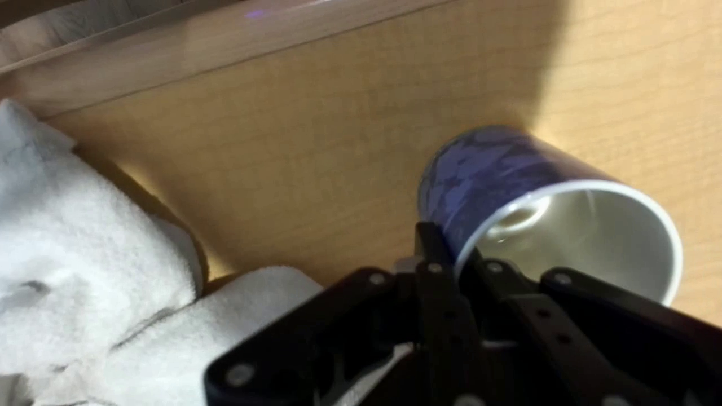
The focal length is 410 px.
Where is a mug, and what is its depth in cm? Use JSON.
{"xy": [520, 203], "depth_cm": 13.0}
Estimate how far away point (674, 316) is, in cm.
10.3
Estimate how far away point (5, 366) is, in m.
0.18
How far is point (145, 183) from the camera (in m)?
0.22
